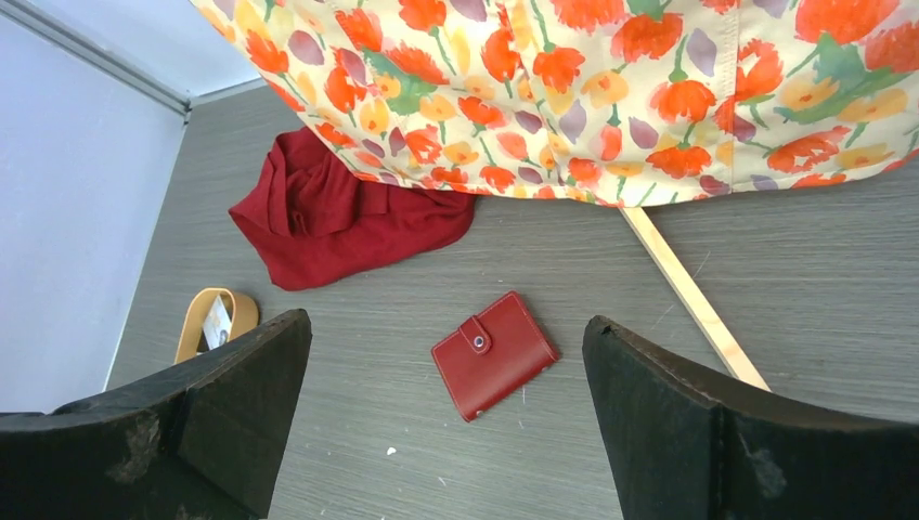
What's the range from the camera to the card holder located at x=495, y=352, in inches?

Around 16.8 inches.

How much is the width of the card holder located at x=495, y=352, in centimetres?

Just about 10.2 centimetres.

